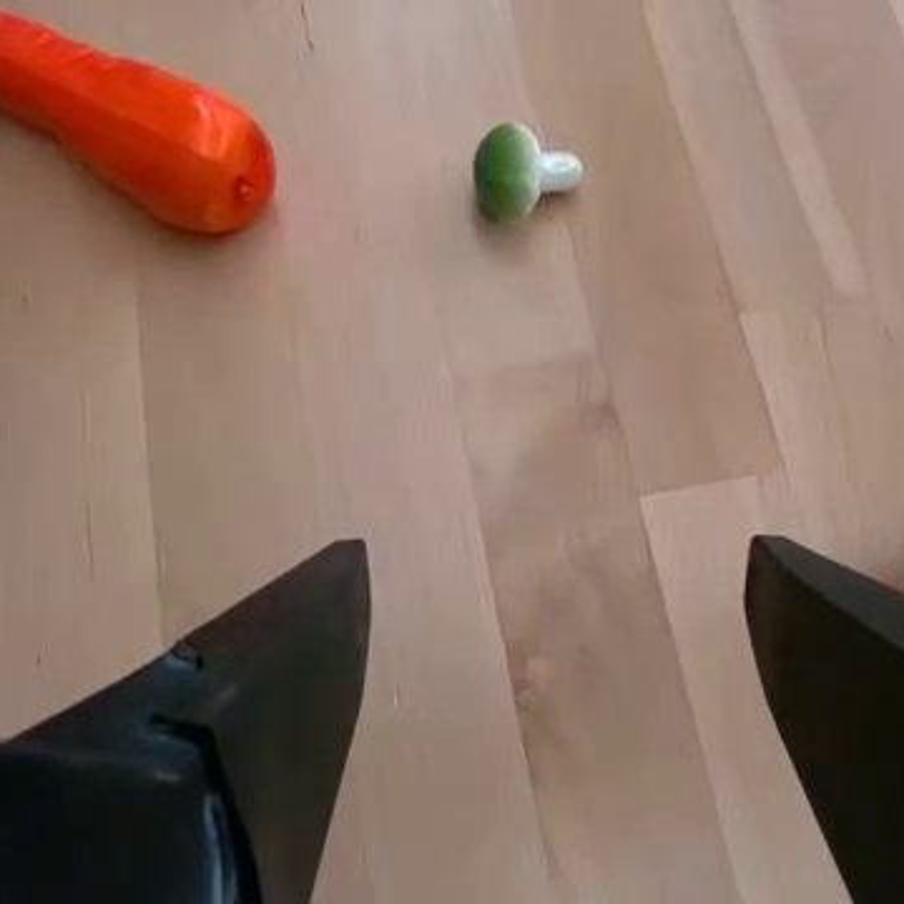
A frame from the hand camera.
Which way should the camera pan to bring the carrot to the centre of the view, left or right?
left
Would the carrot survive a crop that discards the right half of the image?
yes
